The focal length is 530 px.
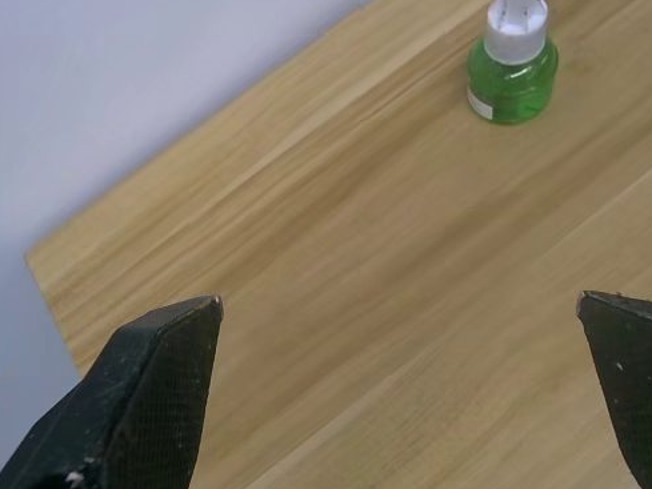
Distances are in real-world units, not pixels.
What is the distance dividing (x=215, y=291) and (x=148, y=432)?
0.834 feet

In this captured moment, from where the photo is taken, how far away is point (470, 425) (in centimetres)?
24.4

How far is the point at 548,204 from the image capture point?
27.0 centimetres

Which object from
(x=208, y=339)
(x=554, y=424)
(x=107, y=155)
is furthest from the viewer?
(x=107, y=155)

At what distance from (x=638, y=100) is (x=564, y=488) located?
206 mm

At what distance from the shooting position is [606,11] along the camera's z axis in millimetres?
305

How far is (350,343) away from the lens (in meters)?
0.278

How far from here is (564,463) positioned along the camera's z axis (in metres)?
0.225

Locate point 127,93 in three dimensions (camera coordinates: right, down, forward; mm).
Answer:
(-111, -84, 303)

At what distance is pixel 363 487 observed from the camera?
0.819 ft

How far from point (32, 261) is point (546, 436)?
12.55 inches

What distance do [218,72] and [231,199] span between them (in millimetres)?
76

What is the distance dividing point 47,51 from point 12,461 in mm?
255

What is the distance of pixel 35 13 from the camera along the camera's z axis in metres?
0.251

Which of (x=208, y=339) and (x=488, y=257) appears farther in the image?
(x=488, y=257)

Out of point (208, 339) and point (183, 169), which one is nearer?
point (208, 339)

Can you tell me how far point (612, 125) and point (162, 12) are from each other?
247mm

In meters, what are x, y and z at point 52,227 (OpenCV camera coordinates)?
(-0.167, -0.010, 0.332)

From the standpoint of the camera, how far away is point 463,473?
237 millimetres

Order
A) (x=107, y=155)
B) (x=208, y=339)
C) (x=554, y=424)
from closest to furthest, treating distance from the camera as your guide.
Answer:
(x=208, y=339) → (x=554, y=424) → (x=107, y=155)

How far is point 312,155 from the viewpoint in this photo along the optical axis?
0.332 m

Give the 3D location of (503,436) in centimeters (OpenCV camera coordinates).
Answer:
(8.3, 9.0, 23.8)

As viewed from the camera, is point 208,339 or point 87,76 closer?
point 208,339
